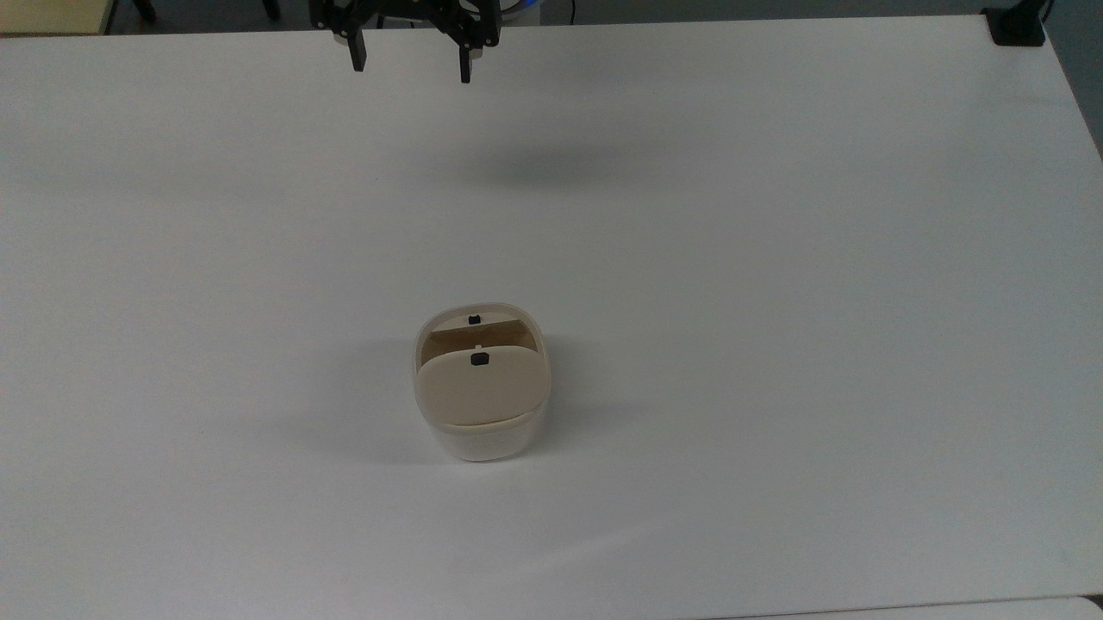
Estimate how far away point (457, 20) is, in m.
0.617
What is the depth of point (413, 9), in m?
0.604
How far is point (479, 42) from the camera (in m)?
0.632
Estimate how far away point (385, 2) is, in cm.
58.9
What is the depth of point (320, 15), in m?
0.615
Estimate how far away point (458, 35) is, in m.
0.621
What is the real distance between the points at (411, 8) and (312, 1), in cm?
7.8
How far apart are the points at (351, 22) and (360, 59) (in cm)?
4.5
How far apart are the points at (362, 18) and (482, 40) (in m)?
0.096
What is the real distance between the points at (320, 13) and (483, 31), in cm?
13.1
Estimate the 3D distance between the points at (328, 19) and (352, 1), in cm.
2.5
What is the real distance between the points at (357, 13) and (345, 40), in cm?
4.3
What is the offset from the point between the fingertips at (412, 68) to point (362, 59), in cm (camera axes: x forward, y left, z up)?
-0.7, 4.2, 0.5
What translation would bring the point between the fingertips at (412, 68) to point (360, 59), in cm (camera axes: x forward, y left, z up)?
-1.1, 4.2, 0.4
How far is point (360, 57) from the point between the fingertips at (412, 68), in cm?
4.4
